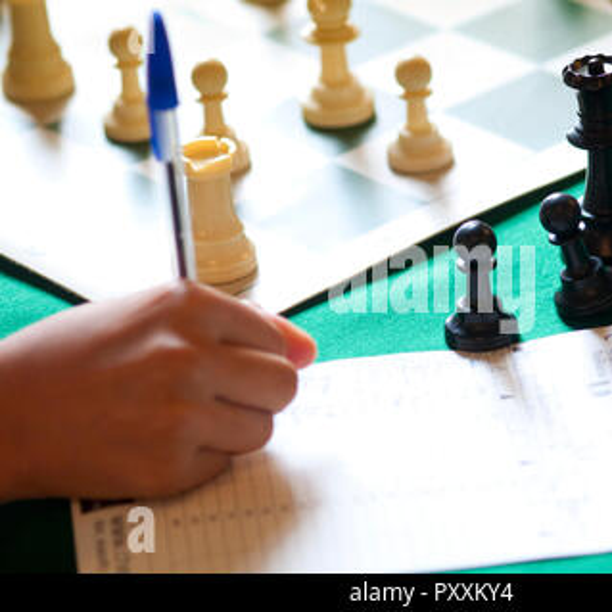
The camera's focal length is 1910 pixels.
Operator: Tell me how far it is between the white paper seen at x=442, y=470 and the white chess piece seen at x=217, y=215. Report lengths in centimeters.
Robot: 19.1 centimetres
Operator: I'm wondering how far the black chess piece seen at x=603, y=162 is from the spot at pixel x=33, y=350. Report lengths in centimeters.
Robot: 24.7 centimetres
Operator: What's the as-the-crow-flies distance from the blue pen seen at x=169, y=141 to the spot at pixel x=300, y=517? Report lengths in centimeters.
Robot: 13.5 centimetres
Operator: Let me know the depth of the white paper. Report lengths in centimeters.
Robot: 66.7 centimetres
Operator: The white chess piece seen at x=217, y=215 is how far from the camera? Report lengths in centimeters.
Robot: 80.3 centimetres
Operator: Range to the spot at pixel x=300, y=517? Report lengths in centimeters.
Robot: 65.2 centimetres
Operator: Report the point-to-point distance between the spot at pixel x=58, y=123 and the spot at pixel x=102, y=311. Report lengths in centimeters.
Robot: 32.0 centimetres
Operator: Find the depth of the black chess piece seen at x=603, y=162. Report lengths in centimeters.
Robot: 77.4 centimetres
